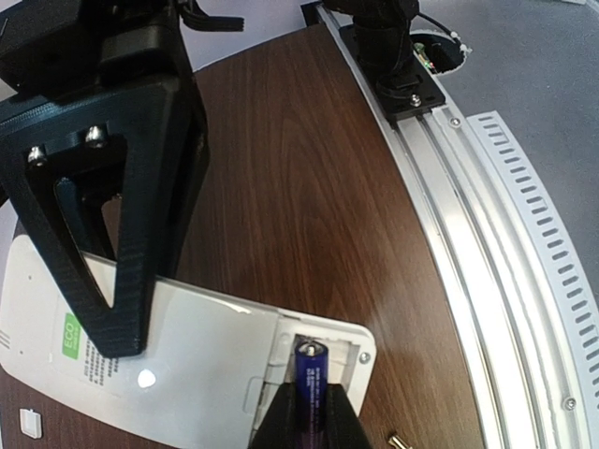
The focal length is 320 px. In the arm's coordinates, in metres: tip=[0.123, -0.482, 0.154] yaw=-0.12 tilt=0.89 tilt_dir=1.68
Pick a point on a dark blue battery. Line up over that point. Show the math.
Dark blue battery: at (311, 354)
Going straight down, the gripper lands at: (311, 397)
Gap right in the picture ≈ 0.004 m
Gap up in the picture ≈ 0.014 m
Picture right, in the arm's axes = (cos(yaw), sin(yaw)) = (cos(-0.12), sin(-0.12)) = (0.993, -0.120)
Picture up, in the arm's axes = (-sin(yaw), cos(yaw)) = (0.120, 0.993)
Move = gap right × picture right + gap up × picture up = 0.004 × (0.993, -0.120) + 0.014 × (0.120, 0.993) = (0.006, 0.013) m
New position = tip + move = (0.123, -0.482) + (0.006, 0.013) = (0.129, -0.469) m
Distance to move = √(0.006² + 0.013²) = 0.014 m
Already lined up (within 0.02 m)? 0.014 < 0.02, so yes
